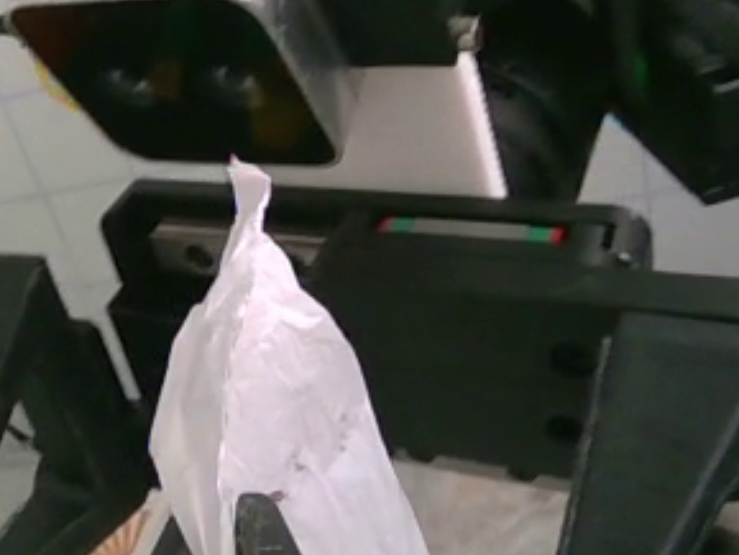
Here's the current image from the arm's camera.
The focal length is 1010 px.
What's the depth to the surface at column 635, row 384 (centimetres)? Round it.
approximately 14 centimetres
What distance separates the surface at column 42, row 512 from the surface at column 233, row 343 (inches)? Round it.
approximately 5 inches
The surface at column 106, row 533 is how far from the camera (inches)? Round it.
approximately 8 inches
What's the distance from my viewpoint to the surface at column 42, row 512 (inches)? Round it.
approximately 8 inches
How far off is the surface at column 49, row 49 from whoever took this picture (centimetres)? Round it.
approximately 14 centimetres
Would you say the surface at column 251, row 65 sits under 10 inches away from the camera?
yes
